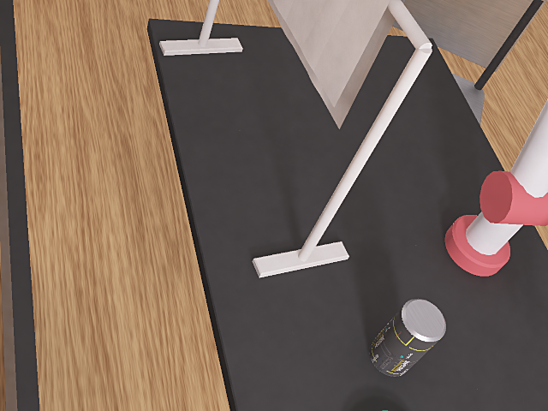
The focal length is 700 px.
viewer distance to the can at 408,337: 94.6cm.
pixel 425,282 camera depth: 115.3cm.
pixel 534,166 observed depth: 105.0cm.
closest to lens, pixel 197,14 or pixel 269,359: Pixel 269,359.
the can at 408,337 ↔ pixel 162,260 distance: 128.3cm.
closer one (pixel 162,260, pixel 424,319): Pixel 424,319.
